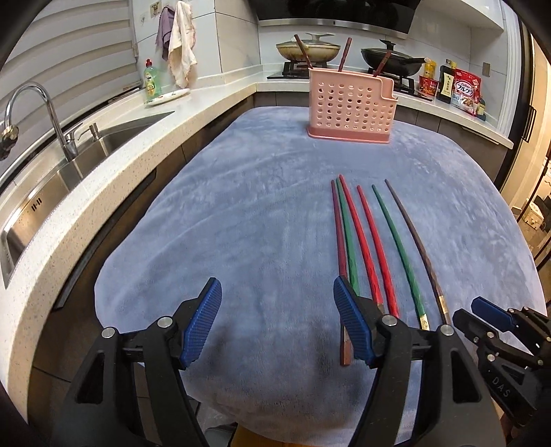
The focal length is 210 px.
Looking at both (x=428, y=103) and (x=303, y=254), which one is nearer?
(x=303, y=254)

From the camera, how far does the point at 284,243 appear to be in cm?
22.3

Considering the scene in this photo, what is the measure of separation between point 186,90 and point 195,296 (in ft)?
2.716

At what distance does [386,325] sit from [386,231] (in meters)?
0.189

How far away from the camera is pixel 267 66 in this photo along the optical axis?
110.3 centimetres

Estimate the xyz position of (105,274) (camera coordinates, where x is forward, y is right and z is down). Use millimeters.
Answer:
(186, -204, 61)

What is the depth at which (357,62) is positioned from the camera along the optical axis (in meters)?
0.960

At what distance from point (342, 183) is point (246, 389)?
0.276m

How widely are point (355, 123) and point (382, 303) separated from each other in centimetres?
35.1

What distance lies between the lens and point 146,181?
0.311m

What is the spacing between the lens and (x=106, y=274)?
186 mm

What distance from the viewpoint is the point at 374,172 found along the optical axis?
318mm

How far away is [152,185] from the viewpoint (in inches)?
12.96

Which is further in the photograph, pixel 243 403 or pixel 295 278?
pixel 295 278

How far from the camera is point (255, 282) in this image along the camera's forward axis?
19.3 cm

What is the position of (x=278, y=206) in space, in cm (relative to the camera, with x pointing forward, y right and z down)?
(26.3, 0.2, -2.0)

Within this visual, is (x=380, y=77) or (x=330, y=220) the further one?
(x=380, y=77)

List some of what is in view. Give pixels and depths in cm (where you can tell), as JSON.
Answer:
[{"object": "steel sink", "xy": [86, 151]}, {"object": "blue-grey cloth", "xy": [241, 224], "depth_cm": 24.5}]
